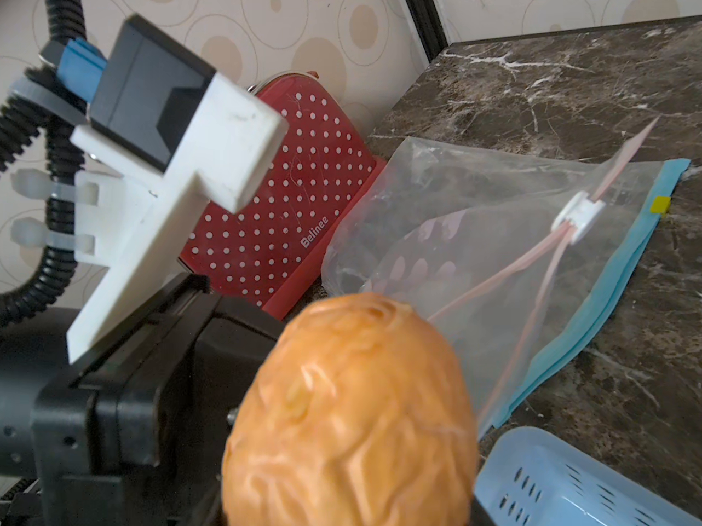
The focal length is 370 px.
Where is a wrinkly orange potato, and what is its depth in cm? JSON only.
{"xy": [352, 455], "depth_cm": 6.6}
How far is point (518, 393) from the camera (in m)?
0.245
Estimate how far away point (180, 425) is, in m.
0.113
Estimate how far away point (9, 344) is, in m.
0.119
